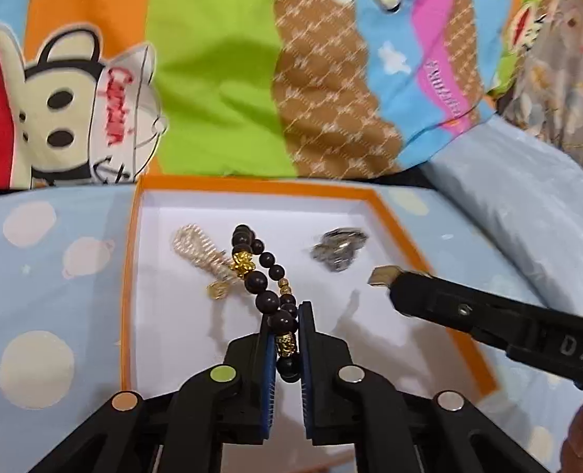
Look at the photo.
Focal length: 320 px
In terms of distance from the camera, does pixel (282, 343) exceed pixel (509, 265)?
No
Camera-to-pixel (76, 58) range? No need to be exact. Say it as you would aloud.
Twenty-two centimetres
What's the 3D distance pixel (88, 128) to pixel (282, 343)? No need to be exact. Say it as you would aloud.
Twenty-seven centimetres
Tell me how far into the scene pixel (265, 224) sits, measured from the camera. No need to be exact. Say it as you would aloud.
Twenty-six centimetres
